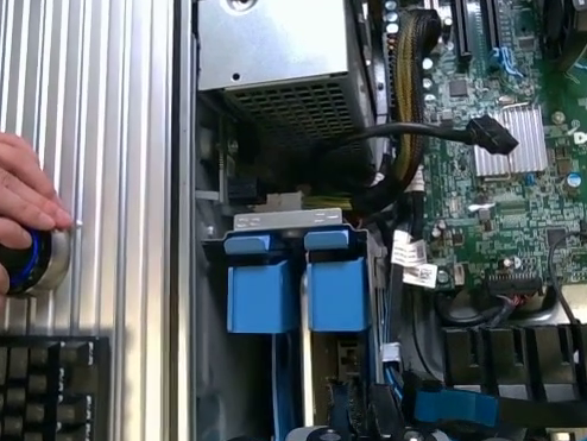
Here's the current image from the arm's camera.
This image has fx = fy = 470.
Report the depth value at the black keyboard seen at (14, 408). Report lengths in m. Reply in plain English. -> The depth at the black keyboard seen at (14, 408) is 0.344 m.
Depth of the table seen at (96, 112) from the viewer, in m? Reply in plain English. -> As far as I can tell, the table seen at (96, 112) is 0.413 m from the camera.
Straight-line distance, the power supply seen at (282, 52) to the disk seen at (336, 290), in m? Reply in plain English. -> The distance separating the power supply seen at (282, 52) and the disk seen at (336, 290) is roughly 0.097 m.
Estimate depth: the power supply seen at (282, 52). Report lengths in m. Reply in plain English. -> The distance from the camera to the power supply seen at (282, 52) is 0.188 m.
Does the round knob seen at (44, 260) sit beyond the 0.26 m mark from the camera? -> Yes
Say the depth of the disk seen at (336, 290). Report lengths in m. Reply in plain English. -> The z-distance from the camera to the disk seen at (336, 290) is 0.178 m.
